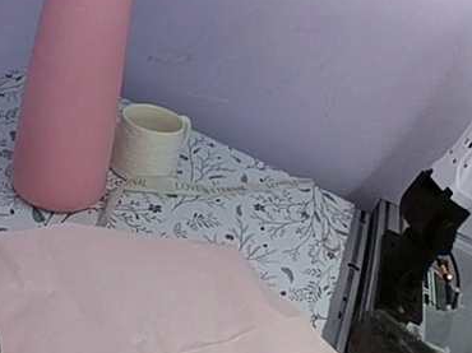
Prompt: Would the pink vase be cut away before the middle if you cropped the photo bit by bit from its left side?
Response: Yes.

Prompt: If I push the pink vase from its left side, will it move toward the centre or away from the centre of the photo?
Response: Toward the centre.

